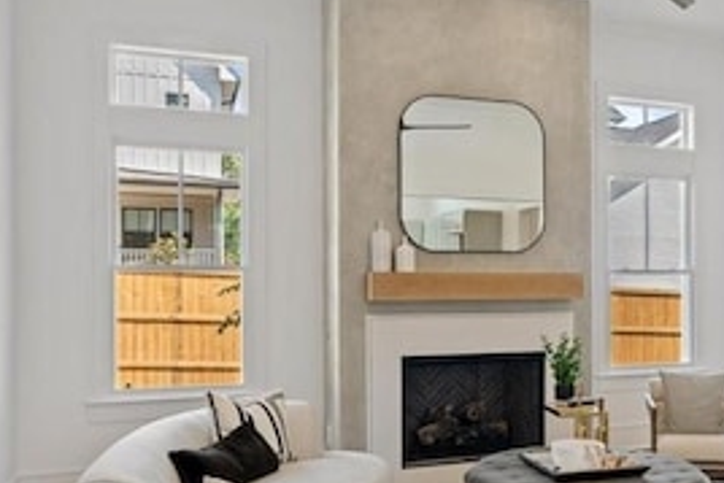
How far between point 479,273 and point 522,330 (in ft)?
1.64

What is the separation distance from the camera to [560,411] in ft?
14.8

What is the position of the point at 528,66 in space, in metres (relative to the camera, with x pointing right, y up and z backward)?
(1.16, 1.20, -5.69)

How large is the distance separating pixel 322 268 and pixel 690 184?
3.11 meters

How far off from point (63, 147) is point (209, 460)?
279cm

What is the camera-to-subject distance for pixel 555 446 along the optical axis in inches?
143

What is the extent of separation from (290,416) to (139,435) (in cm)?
97

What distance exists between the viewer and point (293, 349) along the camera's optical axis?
578cm

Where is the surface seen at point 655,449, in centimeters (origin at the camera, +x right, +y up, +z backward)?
(170, -121, -459)

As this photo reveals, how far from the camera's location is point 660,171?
653 centimetres

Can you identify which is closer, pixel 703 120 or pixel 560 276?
pixel 560 276

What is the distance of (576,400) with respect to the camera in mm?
5159

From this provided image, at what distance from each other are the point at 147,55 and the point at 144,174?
77 cm

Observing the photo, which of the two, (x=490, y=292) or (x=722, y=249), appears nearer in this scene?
(x=490, y=292)

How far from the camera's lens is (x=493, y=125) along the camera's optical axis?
5.61 metres

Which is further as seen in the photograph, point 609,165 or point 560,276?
point 609,165

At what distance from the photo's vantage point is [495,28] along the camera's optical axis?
18.5 feet

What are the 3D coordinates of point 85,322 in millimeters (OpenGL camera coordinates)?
(-1645, -516, -5584)

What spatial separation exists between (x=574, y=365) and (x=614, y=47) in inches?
111

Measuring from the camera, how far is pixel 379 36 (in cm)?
545

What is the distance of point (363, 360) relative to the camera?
17.5 ft
